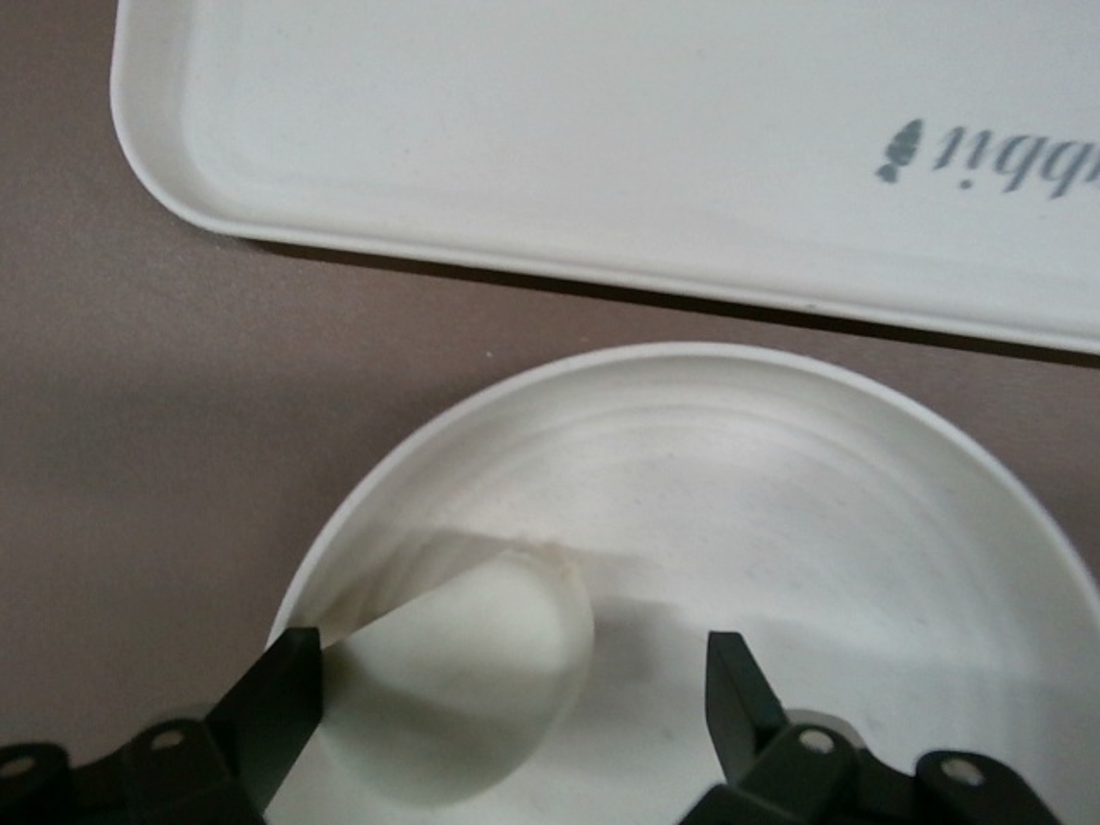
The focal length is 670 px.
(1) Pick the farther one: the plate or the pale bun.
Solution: the plate
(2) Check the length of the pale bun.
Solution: 6.4 cm
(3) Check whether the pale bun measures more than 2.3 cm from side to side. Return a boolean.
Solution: true
